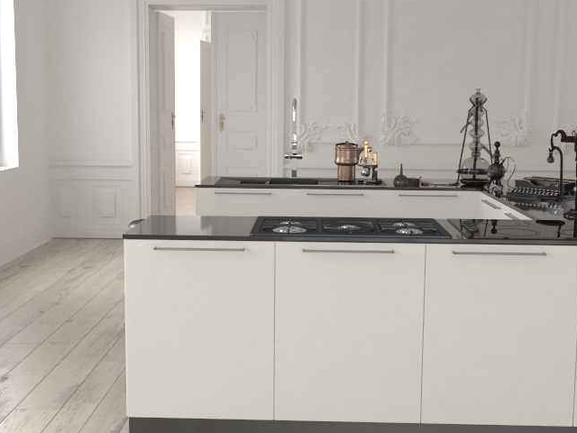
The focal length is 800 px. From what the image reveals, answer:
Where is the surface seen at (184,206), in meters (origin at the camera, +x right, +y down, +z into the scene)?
(-1.44, -0.15, 11.04)

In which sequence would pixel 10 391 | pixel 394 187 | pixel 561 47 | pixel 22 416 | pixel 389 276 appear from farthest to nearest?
pixel 561 47 > pixel 394 187 > pixel 10 391 > pixel 22 416 > pixel 389 276

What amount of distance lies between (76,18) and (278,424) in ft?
19.3

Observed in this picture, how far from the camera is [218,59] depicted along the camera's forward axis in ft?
28.4

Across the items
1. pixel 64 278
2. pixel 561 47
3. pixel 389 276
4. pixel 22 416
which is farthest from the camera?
pixel 561 47

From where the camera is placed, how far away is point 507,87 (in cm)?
804

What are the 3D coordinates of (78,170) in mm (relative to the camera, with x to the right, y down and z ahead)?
(-2178, -484, 8266)

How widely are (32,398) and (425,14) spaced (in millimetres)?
5646

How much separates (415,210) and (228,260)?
2.28 meters

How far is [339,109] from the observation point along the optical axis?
812 centimetres

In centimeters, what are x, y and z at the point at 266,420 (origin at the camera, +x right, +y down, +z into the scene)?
(-9, 87, 341)

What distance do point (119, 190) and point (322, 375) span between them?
538 centimetres

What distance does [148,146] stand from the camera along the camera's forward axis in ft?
27.0

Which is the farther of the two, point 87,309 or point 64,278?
point 64,278

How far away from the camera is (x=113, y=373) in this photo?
424cm

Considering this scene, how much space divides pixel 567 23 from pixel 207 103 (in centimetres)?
654

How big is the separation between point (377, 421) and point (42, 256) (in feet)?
15.9

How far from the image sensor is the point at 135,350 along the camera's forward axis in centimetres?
337

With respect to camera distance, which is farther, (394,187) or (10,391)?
(394,187)

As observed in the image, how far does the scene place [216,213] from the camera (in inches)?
210

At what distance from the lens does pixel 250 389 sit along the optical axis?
3376 millimetres

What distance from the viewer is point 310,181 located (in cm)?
580

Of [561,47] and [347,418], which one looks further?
[561,47]
